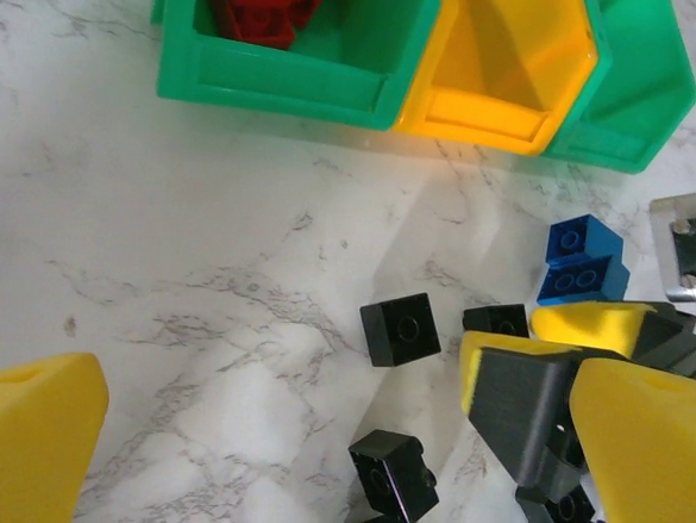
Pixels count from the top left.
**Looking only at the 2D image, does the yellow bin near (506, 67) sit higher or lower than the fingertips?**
higher

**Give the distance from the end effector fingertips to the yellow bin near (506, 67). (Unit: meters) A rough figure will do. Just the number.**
0.30

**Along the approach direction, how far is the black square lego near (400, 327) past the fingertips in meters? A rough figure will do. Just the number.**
0.11

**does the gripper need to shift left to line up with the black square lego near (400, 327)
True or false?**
false

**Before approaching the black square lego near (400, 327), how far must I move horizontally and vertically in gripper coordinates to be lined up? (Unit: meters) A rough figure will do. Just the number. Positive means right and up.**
[0.03, -0.08]

